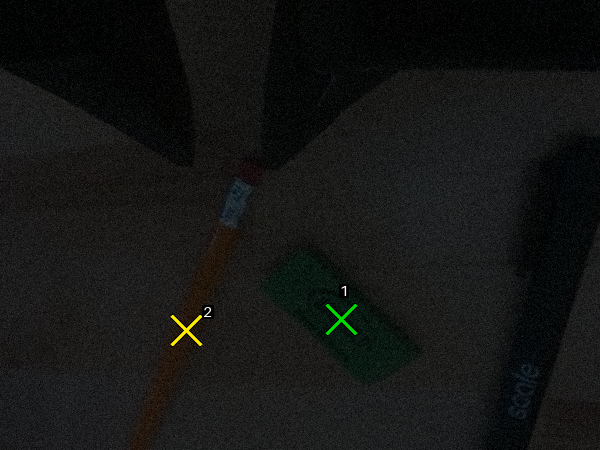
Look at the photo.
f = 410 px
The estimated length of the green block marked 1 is 4cm.
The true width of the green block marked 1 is 2cm.
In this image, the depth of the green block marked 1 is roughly 11cm.
